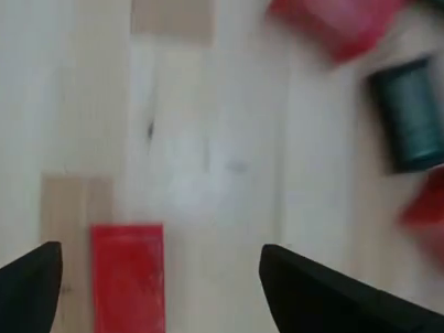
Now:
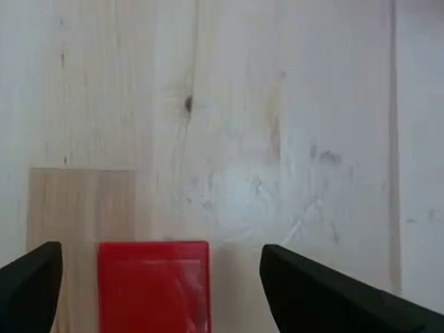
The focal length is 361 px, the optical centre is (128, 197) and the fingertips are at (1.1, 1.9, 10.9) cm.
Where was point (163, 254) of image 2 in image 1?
[134, 233]
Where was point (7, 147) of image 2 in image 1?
[24, 158]
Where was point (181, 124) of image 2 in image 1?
[145, 143]
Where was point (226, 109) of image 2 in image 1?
[175, 134]
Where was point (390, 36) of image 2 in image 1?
[286, 88]
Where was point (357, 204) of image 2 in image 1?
[257, 199]
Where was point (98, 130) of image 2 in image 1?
[89, 148]
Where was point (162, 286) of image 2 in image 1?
[133, 255]
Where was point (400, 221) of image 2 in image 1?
[283, 210]
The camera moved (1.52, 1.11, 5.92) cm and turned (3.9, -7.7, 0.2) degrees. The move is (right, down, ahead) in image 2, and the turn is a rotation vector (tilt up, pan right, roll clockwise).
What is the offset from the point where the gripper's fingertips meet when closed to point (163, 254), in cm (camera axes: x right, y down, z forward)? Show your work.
Match in image 1: (134, 233)
Lens distortion: small
Without the rotation = (134, 233) rotated by (-3.9, 7.7, -0.2) degrees = (183, 259)
Disparity in x = 183 - 163 = 20 px
Pixels from centre = 183 - 128 = 55 px
Depth = (focal length * move right - pixels from centre * move ahead) / disparity = (361 * 1.52 - 55 * 5.92) / 20 = (548.72 - 325.6) / 20 = 223.12 / 20 = 11.2 cm
Right of the camera = (x - centre x) * depth / focal length = (163 - 128) * 11.2 / 361 = 1.1 cm
Down from the camera = (y - centre y) * depth / focal length = (254 - 197) * 11.2 / 361 = 1.8 cm
Offset = (right, down, depth) - fingertips = (1.1, 1.8, 11.2) - (1.1, 1.9, 10.9) = (0.0, -0.1, 0.3) cm
Would the fingertips close on that exact spot? yes
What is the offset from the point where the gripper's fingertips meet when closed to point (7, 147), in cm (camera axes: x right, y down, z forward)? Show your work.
Match in image 1: (24, 158)
Lens distortion: small
Without the rotation = (24, 158) rotated by (-3.9, 7.7, -0.2) degrees = (75, 184)
Disparity in x = 75 - 7 = 68 px
Pixels from centre = 75 - 128 = -53 px
Depth = (focal length * move right - pixels from centre * move ahead) / disparity = (361 * 1.52 - (-53) * 5.92) / 68 = (548.72 - (-313.76)) / 68 = 862.48 / 68 = 12.7 cm
Right of the camera = (x - centre x) * depth / focal length = (7 - 128) * 12.7 / 361 = -4.3 cm
Down from the camera = (y - centre y) * depth / focal length = (147 - 197) * 12.7 / 361 = -1.8 cm
Offset = (right, down, depth) - fingertips = (-4.3, -1.8, 12.7) - (1.1, 1.9, 10.9) = (-5.4, -3.7, 1.8) cm
Would the fingertips close on that exact spot? no
